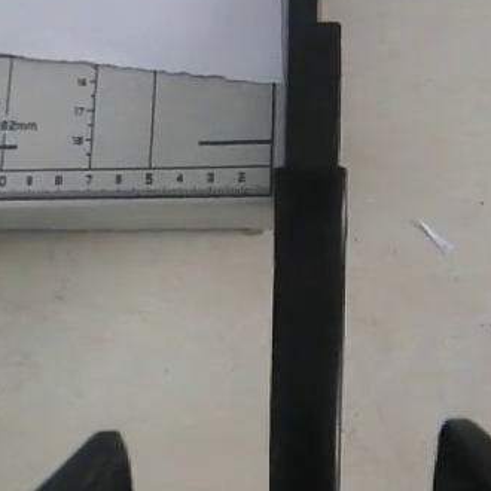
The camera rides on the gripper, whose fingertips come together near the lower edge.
How far in front of the tool tip does the tiny white scrap sit along the gripper's pointing direction, ignoring sideways offset?
It's 15.1 centimeters.
Relative to the gripper, how far over to the left or right is the tiny white scrap?
That's 5.7 centimeters to the right.
